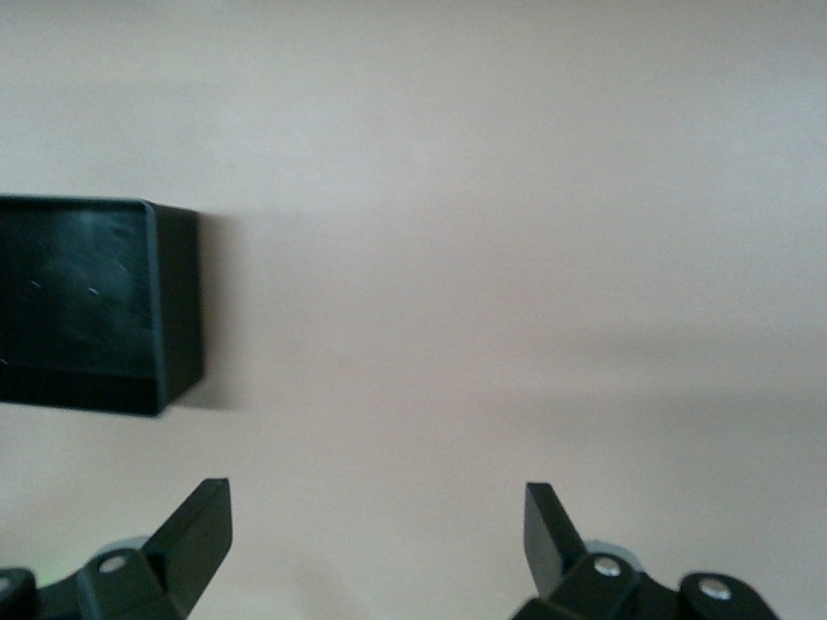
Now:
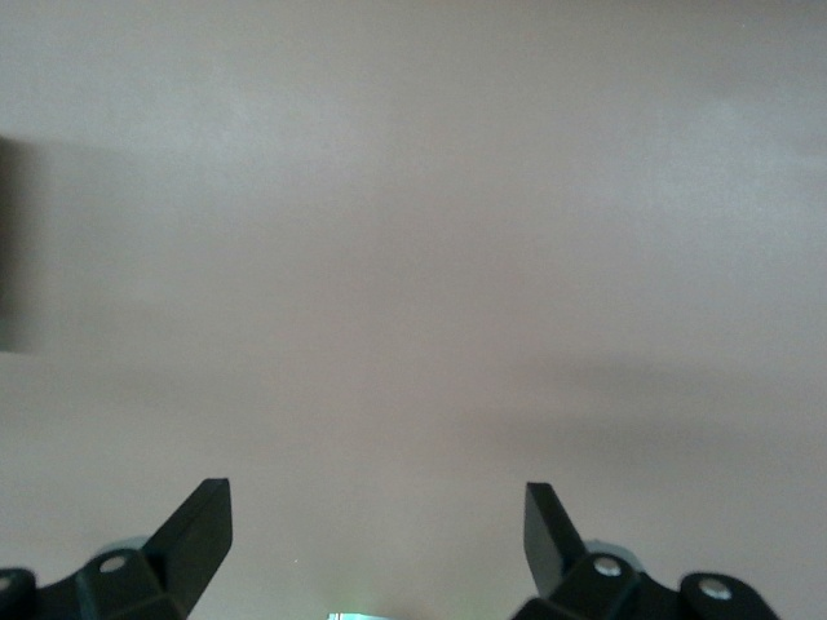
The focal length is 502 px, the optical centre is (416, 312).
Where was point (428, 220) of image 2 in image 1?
[622, 241]
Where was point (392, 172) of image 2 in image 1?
[581, 198]
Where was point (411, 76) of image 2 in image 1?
[594, 99]
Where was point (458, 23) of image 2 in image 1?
[640, 38]
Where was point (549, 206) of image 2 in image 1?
[754, 210]
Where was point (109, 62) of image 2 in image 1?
[296, 131]
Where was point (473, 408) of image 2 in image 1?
[684, 428]
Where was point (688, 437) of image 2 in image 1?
out of view
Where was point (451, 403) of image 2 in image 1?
[660, 425]
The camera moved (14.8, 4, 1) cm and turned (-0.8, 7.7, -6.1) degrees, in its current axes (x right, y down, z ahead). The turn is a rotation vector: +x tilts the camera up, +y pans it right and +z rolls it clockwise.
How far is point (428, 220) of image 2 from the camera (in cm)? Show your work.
Match in image 1: (622, 241)
Lens distortion: small
Corrected for the turn = (622, 241) rotated by (0.8, -7.7, 6.1) degrees = (554, 255)
Disparity in x = 554 − 428 = 126 px
Pixels from centre = 554 − 416 = 138 px
Depth = (focal length × move right − pixels from centre × move ahead) / disparity = (502 × 14.8 − 138 × 1) / 126 = (7429.6 − 138) / 126 = 7291.6 / 126 = 57.9 cm
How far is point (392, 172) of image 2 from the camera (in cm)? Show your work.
Match in image 1: (581, 198)
Lens distortion: small
Corrected for the turn = (581, 198) rotated by (0.8, -7.7, 6.1) degrees = (520, 209)
Disparity in x = 520 − 392 = 128 px
Pixels from centre = 520 − 416 = 104 px
Depth = (focal length × move right − pixels from centre × move ahead) / disparity = (502 × 14.8 − 104 × 1) / 128 = (7429.6 − 104) / 128 = 7325.6 / 128 = 57.2 cm
